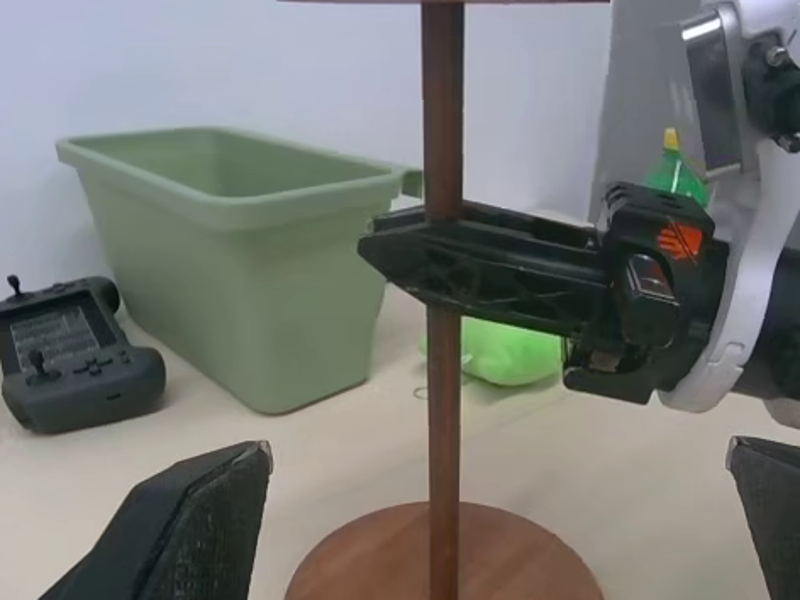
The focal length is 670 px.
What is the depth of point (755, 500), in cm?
9.5
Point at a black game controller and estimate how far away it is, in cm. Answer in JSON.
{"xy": [66, 348], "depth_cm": 46.4}
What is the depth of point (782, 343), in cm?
18.3
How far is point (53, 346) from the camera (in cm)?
46.9
